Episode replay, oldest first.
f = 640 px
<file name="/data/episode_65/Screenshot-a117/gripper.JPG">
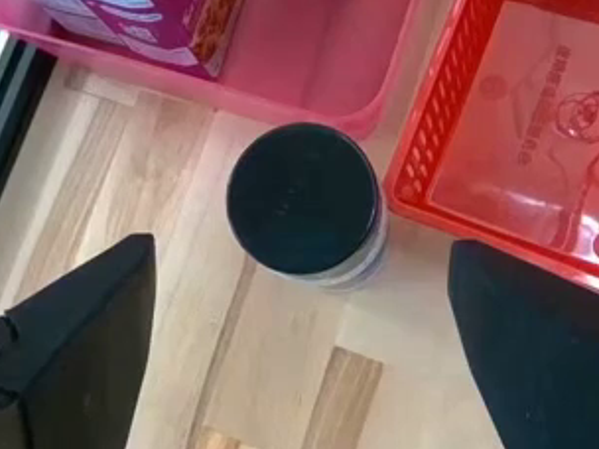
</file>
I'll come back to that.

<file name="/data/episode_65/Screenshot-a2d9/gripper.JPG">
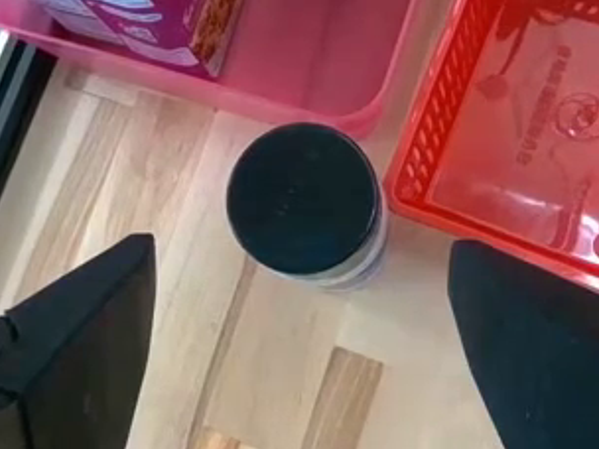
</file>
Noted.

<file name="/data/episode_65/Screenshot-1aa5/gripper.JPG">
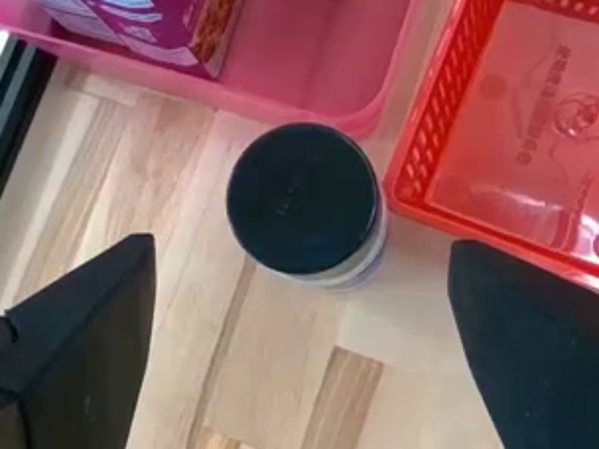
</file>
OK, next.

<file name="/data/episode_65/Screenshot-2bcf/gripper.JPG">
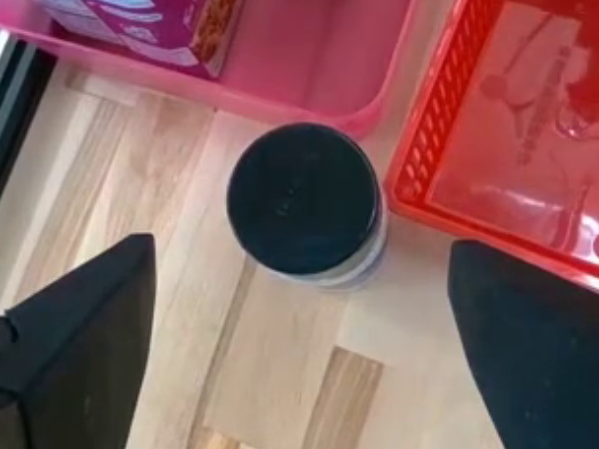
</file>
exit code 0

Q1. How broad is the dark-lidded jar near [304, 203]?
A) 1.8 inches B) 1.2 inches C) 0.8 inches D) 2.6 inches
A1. A

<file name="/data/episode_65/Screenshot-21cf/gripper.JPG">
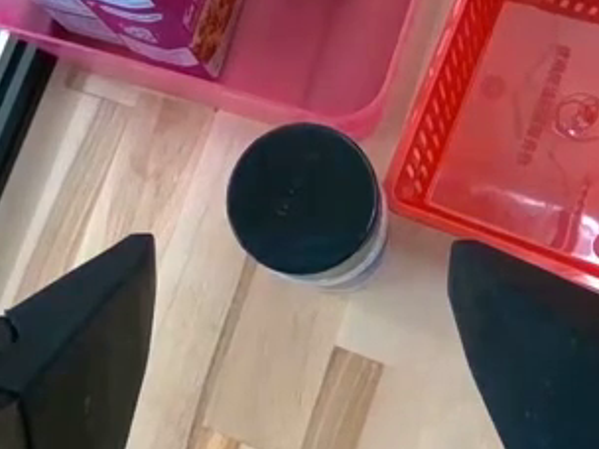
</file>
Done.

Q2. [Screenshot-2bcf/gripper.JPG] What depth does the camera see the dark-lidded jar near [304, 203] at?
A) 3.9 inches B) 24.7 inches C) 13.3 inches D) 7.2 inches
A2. D

